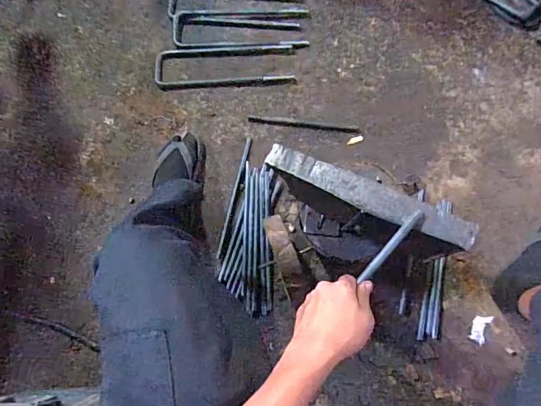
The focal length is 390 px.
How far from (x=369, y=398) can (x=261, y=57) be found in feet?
2.828

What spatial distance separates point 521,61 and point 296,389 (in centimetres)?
105.0

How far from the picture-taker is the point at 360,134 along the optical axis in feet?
3.197

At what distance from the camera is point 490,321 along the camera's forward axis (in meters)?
0.831

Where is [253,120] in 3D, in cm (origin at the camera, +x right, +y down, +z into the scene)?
(-4.3, -20.7, 99.1)

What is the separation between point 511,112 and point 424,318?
563 millimetres

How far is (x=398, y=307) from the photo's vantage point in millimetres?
840

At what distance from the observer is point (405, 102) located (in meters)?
1.011

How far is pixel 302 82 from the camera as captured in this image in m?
1.027

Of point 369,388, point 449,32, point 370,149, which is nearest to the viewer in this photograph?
point 369,388

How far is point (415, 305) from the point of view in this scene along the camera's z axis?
83.9 cm

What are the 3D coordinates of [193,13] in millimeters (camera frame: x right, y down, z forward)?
(-213, -523, 1084)

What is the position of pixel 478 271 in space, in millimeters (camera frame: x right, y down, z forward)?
(456, 151, 863)

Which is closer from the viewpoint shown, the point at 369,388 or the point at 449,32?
the point at 369,388

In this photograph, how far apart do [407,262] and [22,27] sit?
1.184 metres

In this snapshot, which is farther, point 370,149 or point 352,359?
point 370,149

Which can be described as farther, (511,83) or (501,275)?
(511,83)

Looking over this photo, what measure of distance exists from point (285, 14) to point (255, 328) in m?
0.840

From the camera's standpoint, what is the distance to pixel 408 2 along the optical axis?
110.1 centimetres

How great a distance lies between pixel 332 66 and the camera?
3.420 feet

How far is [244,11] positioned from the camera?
1107 mm

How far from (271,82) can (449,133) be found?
18.42 inches

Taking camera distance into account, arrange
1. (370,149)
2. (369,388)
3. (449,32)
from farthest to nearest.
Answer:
1. (449,32)
2. (370,149)
3. (369,388)
